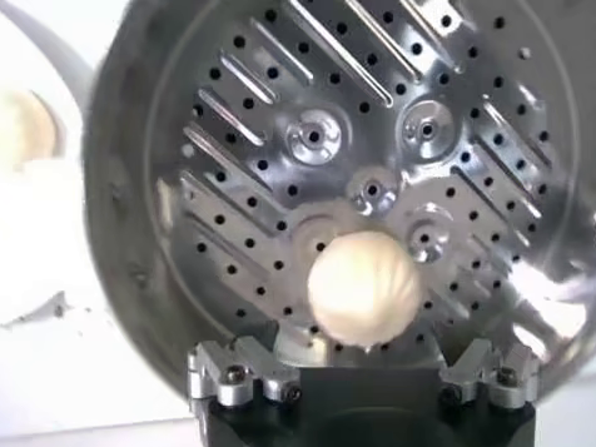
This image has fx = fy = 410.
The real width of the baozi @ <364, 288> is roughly 7.4 cm.
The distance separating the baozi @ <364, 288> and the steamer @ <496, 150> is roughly 12.6 cm.
